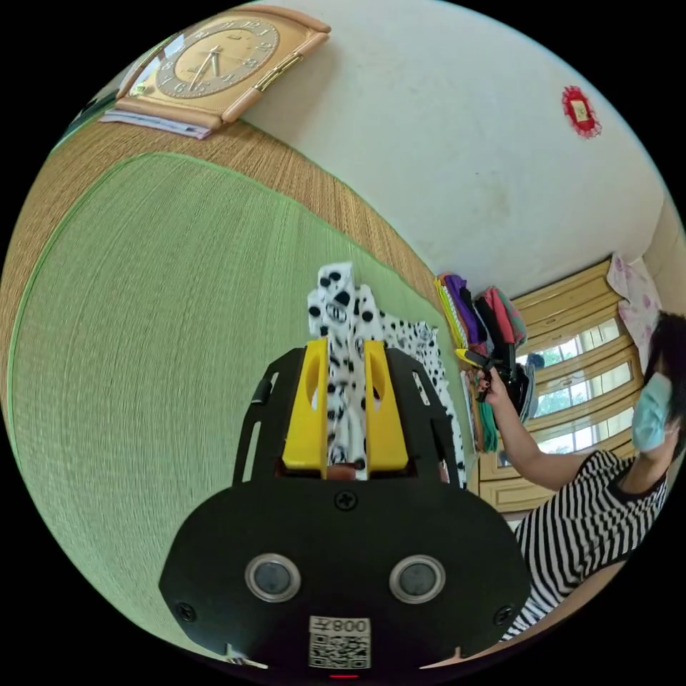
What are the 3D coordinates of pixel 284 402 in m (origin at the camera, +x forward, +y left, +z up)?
(0.082, 0.026, -0.023)

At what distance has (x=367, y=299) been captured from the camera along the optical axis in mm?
343

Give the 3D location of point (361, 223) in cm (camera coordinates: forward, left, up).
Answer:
(49.4, -4.1, 34.8)

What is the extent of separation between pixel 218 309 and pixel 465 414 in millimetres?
865

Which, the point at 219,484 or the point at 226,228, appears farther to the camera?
the point at 226,228

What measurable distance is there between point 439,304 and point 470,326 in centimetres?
18.6

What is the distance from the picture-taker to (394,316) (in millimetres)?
452

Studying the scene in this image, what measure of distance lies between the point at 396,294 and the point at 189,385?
0.480m

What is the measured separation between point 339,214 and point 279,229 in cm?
22.5

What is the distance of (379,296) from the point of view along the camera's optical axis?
436mm

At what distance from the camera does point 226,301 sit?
198mm

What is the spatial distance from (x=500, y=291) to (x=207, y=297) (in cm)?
142.7

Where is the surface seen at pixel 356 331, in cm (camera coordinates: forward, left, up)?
(32.0, -1.6, 2.9)

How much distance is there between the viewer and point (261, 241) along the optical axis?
24.7cm

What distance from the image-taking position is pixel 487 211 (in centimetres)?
57.6

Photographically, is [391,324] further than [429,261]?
No

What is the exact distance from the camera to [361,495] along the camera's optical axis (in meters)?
0.048

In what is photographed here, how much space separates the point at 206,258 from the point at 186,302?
0.201ft

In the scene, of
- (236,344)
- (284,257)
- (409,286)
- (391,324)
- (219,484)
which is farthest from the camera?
(409,286)

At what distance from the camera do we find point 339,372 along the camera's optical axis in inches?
10.72

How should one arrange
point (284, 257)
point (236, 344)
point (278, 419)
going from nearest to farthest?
point (278, 419) → point (236, 344) → point (284, 257)

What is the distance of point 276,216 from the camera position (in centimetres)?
27.6
